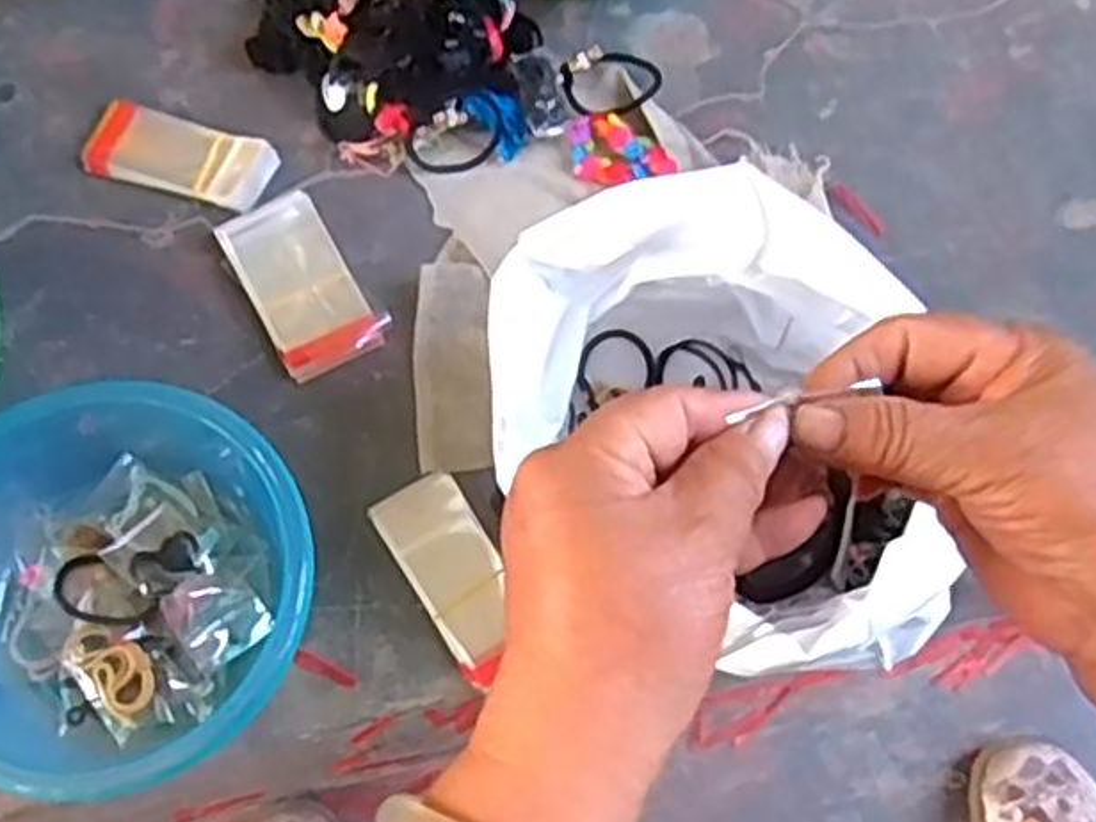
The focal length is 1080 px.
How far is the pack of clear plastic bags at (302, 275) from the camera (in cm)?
70.5
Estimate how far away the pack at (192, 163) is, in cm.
74.2
